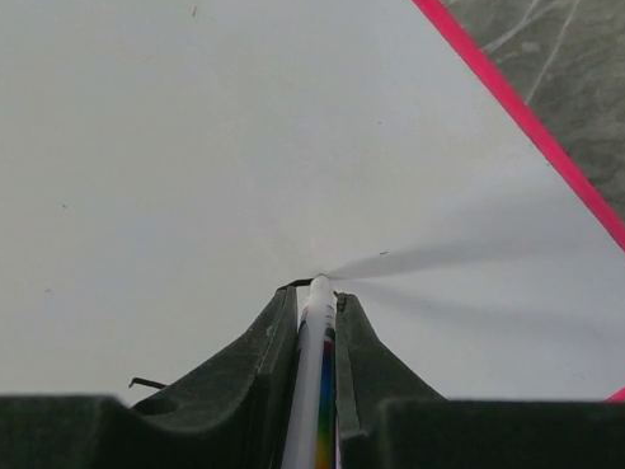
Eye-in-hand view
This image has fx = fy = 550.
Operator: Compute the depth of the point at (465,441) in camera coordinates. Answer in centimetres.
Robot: 3.2
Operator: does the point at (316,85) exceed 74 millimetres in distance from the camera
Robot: yes
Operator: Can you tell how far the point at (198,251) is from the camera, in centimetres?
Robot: 19.4
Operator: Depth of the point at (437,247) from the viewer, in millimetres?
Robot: 189
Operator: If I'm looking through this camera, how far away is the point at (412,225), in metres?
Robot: 0.185
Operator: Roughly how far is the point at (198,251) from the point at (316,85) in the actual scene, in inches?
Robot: 2.8
